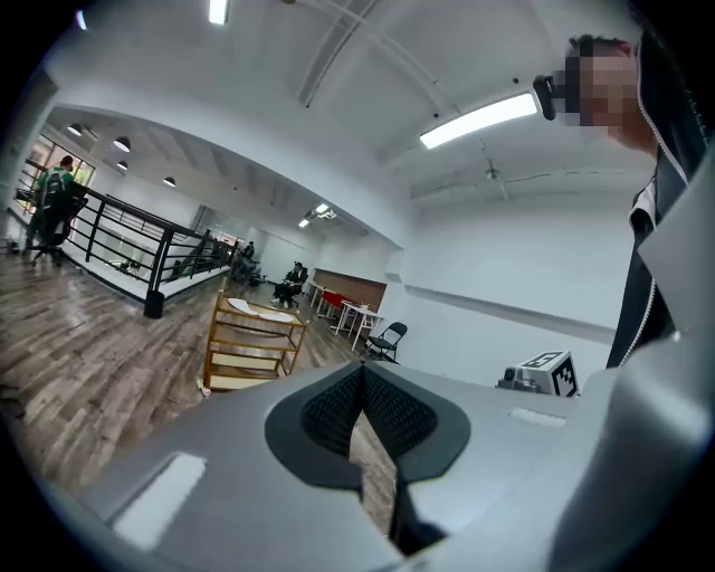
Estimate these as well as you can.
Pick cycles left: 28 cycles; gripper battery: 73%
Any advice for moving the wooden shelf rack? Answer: Hold it by its sturdy frame and move it slowly so the things on top don't slide off.
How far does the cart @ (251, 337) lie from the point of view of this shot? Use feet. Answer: 4 feet
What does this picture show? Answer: A fisheye view past a dark gripper into a white-walled room with a wood-look floor, a wooden rack, a black railing, tables and several people.
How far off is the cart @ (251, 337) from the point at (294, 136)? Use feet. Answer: 9 feet
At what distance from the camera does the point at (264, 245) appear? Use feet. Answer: 20 feet
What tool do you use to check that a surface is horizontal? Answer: A spirit level
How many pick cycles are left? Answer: There are 28 cycles left.
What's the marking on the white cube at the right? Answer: Black square fiducial-style markers
